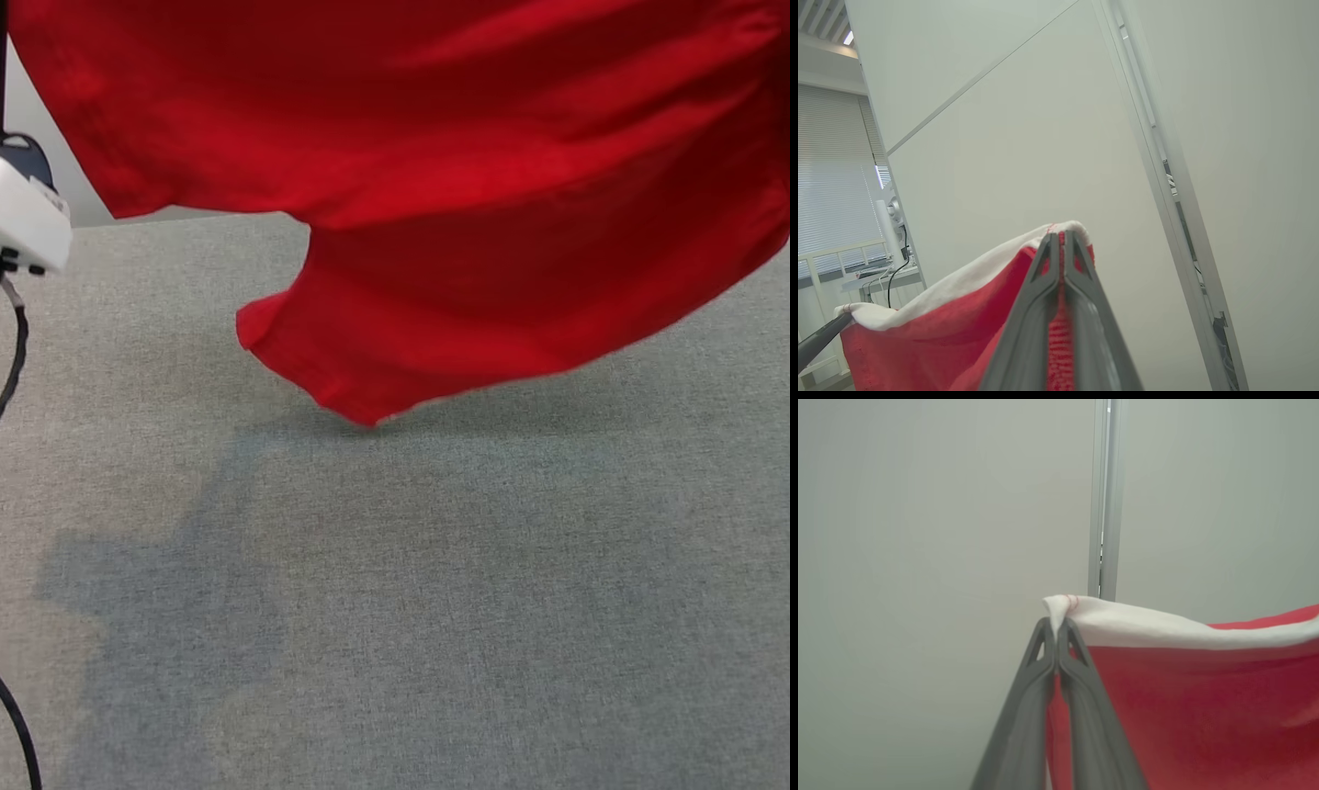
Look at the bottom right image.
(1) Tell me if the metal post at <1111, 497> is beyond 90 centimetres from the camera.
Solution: No.
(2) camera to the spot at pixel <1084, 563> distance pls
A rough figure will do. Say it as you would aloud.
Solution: Sixty-one centimetres.
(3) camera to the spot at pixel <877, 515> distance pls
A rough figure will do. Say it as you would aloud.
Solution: Forty-eight centimetres.
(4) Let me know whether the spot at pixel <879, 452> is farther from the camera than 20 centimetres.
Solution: Yes.
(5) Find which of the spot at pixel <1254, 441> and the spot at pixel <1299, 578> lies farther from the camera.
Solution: The spot at pixel <1299, 578>.
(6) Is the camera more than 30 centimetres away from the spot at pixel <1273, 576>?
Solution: Yes.
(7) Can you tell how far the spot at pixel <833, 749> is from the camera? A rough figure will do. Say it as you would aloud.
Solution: Fifty-three centimetres.
